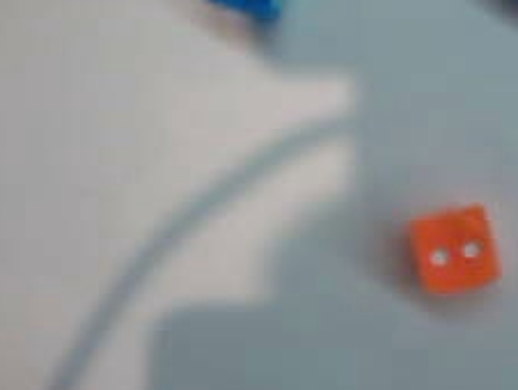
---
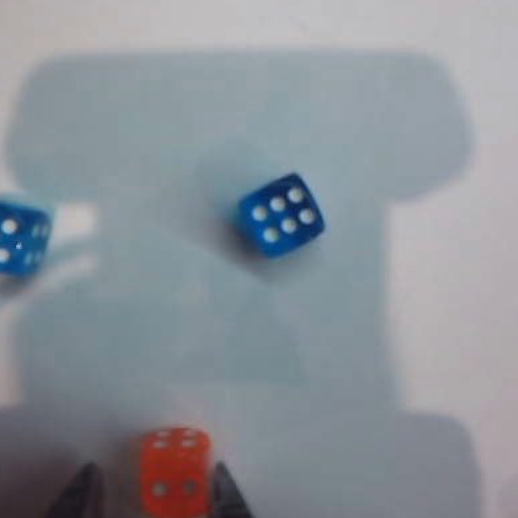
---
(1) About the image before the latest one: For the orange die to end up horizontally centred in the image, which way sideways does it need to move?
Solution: left
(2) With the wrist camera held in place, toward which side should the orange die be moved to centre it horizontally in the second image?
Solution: right
